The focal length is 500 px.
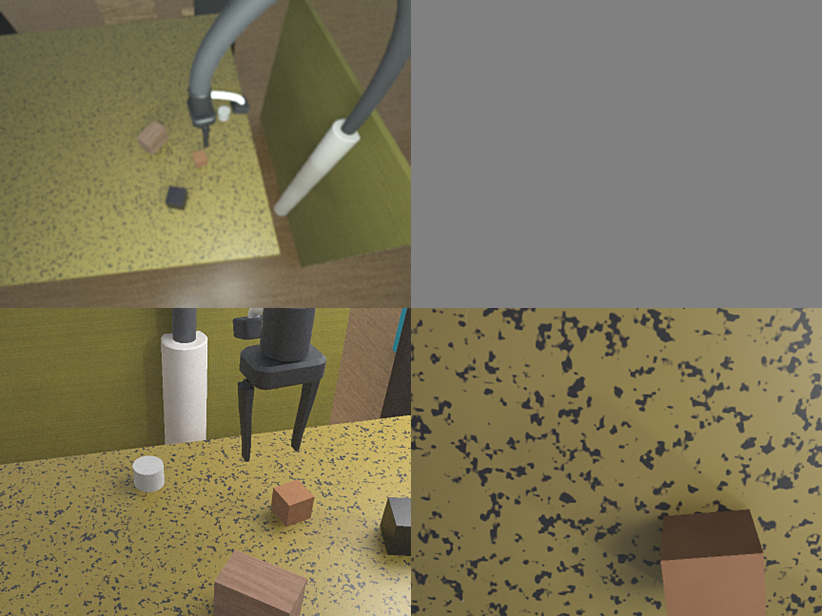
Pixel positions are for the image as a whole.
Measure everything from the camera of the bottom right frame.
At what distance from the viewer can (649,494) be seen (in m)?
0.215

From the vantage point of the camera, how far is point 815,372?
190mm

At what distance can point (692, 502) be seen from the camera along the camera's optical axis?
214 millimetres

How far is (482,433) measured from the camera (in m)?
0.215

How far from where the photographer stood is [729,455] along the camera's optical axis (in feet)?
0.673

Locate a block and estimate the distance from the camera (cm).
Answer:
(712, 576), 18.3 cm

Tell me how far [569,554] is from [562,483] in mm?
35

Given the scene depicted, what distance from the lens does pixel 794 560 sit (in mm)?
218

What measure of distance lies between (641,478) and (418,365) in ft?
0.328

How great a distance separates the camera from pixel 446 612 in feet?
0.812

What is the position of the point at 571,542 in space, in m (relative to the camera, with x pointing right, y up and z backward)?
(-0.020, -0.036, -0.227)

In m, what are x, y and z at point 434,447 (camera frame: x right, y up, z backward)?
(-0.076, 0.006, -0.219)

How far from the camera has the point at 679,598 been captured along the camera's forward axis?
18.7cm
